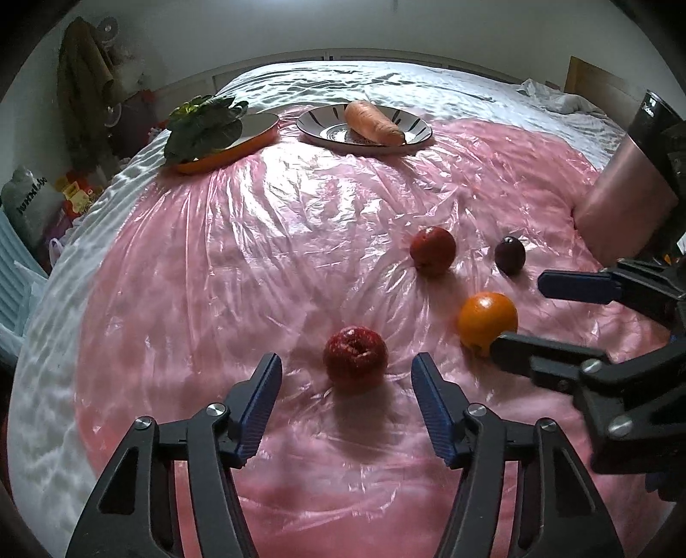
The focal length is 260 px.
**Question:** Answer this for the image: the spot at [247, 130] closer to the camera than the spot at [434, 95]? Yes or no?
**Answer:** yes

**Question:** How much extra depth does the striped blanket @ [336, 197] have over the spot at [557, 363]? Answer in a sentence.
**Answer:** I can't find the striped blanket in this picture.

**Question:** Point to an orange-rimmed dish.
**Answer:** [240, 141]

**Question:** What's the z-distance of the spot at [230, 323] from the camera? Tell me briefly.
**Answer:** Close to 14.3 cm.

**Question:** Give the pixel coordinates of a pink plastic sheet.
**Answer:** [257, 240]

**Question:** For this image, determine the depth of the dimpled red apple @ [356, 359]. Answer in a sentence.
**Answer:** It's 11.8 cm away.

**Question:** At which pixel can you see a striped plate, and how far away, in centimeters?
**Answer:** [412, 128], 34.0 cm

